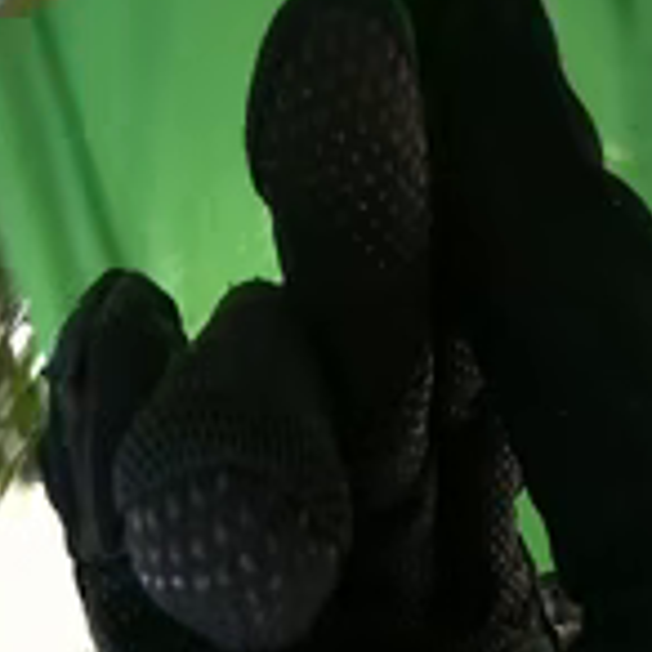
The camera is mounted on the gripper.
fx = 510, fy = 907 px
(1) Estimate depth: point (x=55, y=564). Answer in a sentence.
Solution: Point (x=55, y=564) sits about 344 cm away.
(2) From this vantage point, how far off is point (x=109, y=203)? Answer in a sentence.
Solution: The camera is 133 cm from point (x=109, y=203).
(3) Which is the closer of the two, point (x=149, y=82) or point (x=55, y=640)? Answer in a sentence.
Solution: Point (x=149, y=82) is nearer the lens.
